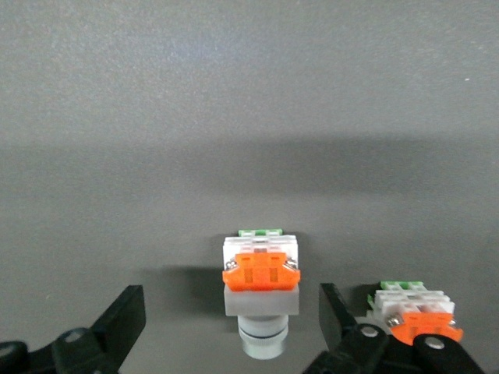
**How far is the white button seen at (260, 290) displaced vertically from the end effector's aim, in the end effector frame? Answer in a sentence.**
Move 0.016 m up.

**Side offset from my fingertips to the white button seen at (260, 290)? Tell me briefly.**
Looks like 0.015 m to the right.

